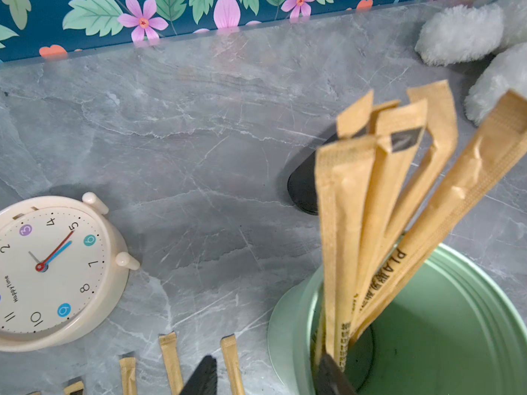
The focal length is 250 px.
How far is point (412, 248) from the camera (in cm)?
9.6
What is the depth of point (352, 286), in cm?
9.2
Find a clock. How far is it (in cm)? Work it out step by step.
Location: (42, 266)
Edge pixels: (1, 211), (73, 340)
Apparent span = √((73 - 1)² + (340 - 211)²) = 148 px
Physical span ≈ 13.0 cm
Distance from the camera = focal length × physical span / apparent span = 250 × 13.0 / 148 = 22.0 cm
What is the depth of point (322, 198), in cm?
7.8
